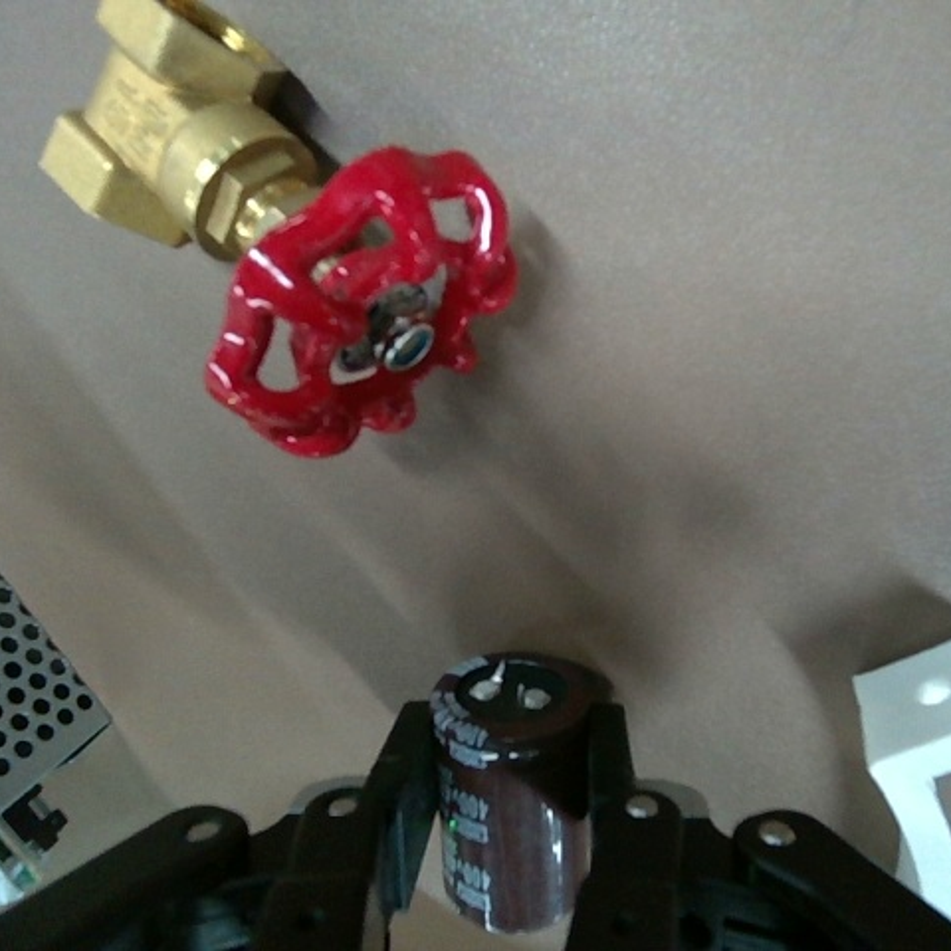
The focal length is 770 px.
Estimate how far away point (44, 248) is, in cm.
15.1
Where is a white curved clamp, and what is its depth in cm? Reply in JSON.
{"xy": [942, 712], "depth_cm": 12.6}
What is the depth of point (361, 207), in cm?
9.4
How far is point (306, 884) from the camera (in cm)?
9.2
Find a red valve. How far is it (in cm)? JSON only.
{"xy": [361, 312], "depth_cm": 10.0}
